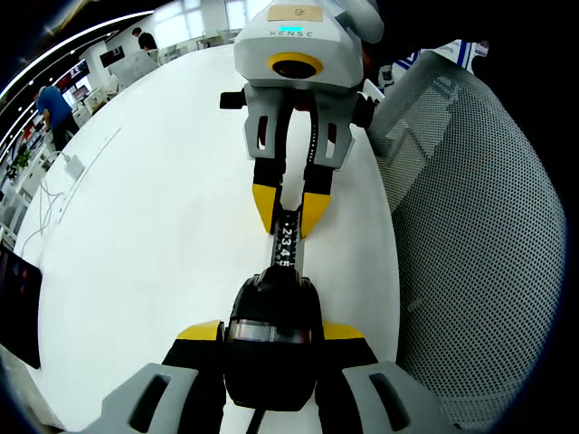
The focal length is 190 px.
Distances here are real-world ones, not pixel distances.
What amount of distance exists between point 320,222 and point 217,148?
0.588ft

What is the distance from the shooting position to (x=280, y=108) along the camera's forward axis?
0.130m

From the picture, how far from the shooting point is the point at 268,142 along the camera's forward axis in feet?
0.476

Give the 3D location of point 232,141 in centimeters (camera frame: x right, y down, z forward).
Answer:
(-6.8, -12.8, 25.5)

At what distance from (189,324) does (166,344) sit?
0.036m

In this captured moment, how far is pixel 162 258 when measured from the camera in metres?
0.174

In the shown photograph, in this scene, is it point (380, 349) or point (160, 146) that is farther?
point (160, 146)

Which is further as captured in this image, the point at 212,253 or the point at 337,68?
the point at 212,253

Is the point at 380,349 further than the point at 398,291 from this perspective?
No

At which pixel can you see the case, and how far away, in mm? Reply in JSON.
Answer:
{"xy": [272, 366], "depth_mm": 65}

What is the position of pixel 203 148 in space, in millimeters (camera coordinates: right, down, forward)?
(-112, -118, 251)

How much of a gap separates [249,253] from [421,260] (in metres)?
0.185

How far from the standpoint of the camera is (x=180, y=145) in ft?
0.857

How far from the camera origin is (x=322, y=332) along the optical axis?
0.275ft

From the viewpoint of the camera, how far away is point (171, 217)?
0.197 metres

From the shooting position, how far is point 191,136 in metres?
0.272

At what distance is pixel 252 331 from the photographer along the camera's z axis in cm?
7.3

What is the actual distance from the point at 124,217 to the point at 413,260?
367mm
